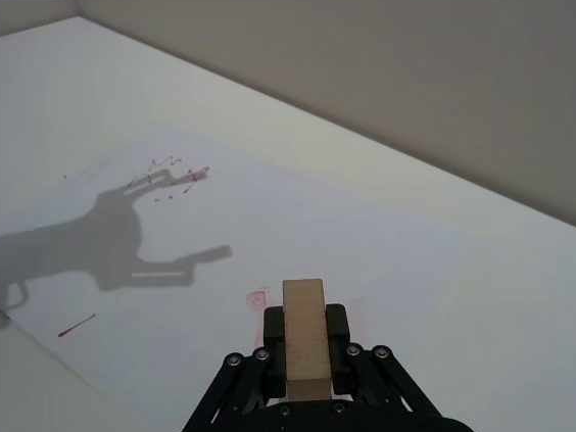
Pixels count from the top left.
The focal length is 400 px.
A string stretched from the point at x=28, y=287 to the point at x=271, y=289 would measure 0.155 m.
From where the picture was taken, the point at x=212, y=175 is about 0.324 m away.
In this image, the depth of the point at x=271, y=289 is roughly 0.251 m.
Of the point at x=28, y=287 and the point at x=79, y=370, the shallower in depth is the point at x=79, y=370.
